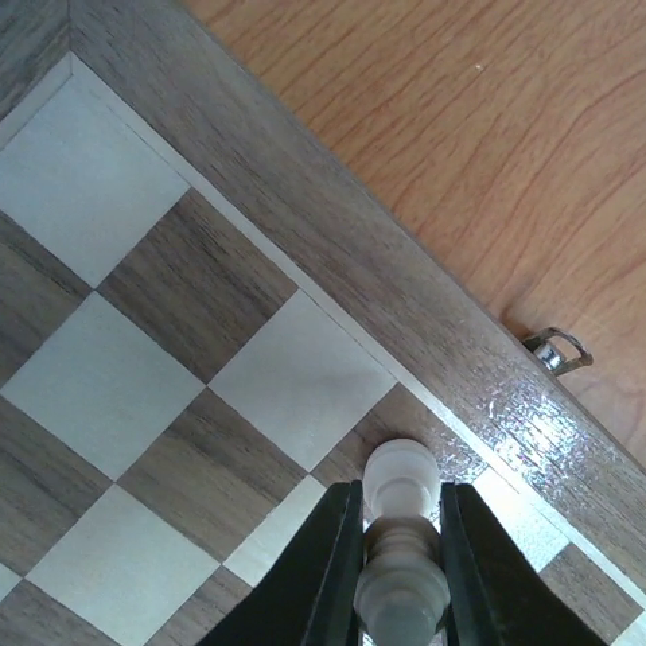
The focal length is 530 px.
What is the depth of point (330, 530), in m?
0.072
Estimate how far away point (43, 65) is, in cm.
10.3
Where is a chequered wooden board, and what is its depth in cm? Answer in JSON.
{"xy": [172, 403], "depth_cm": 11.5}
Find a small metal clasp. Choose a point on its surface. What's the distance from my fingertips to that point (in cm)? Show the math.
Where the fingertips would meet: at (404, 515), depth ≈ 9.5 cm
Small metal clasp: at (541, 343), depth ≈ 13.7 cm
Forward = object depth − fingertip depth = 13.7 − 9.5 = 4.2 cm
Right of the fingertips ≈ 3.6 cm
Down from the fingertips ≈ -3.0 cm
Total distance = √(forward² + right² + down²) = √(4.2² + 3.6² + (-3.0)²) = 6.3 cm
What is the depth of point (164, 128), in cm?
10.7
